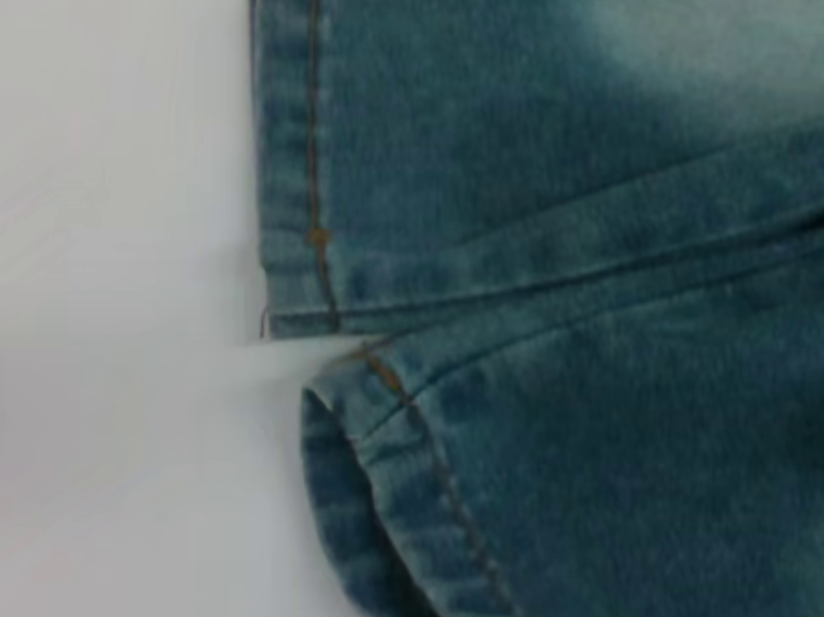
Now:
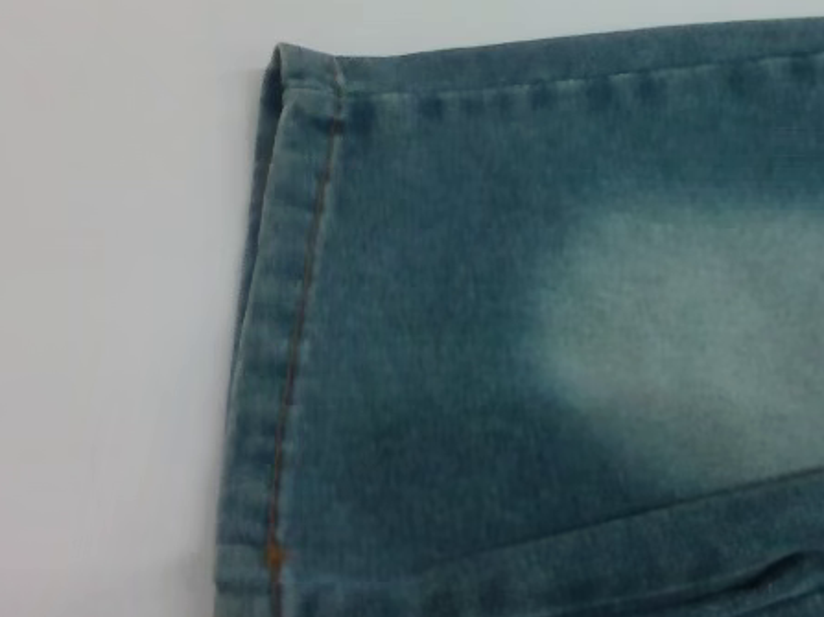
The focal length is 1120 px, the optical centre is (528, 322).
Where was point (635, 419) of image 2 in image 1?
[688, 70]
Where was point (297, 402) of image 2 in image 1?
[325, 84]
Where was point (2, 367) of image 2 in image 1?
[16, 68]
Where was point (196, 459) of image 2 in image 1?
[227, 149]
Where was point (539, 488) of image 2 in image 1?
[587, 153]
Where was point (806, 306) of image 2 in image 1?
out of view
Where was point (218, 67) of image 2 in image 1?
out of view
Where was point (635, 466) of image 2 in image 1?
[690, 122]
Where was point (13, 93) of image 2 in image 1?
out of view
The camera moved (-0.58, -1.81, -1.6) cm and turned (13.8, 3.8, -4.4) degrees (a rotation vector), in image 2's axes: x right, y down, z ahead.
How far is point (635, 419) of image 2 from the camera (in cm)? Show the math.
Same point in image 1: (688, 70)
Lens distortion: small
Without the rotation = (688, 70) rotated by (-13.8, -3.8, 4.4) degrees = (618, 354)
Disparity in y = 354 - 419 = -65 px
Pixels from centre = 354 - 322 = 32 px
Depth = (focal length * move down - pixels from centre * move ahead) / disparity = (1120 * (-1.81) - 32 * (-1.6)) / (-65) = (-2027.2 - (-51.2)) / (-65) = -1976 / (-65) = 30.4 cm
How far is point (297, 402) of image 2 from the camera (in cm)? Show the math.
Same point in image 1: (325, 84)
Lens distortion: small
Without the rotation = (325, 84) rotated by (-13.8, -3.8, 4.4) degrees = (261, 338)
Disparity in y = 338 - 402 = -64 px
Pixels from centre = 338 - 322 = 16 px
Depth = (focal length * move down - pixels from centre * move ahead) / disparity = (1120 * (-1.81) - 16 * (-1.6)) / (-64) = (-2027.2 - (-25.6)) / (-64) = -2001.6 / (-64) = 31.3 cm
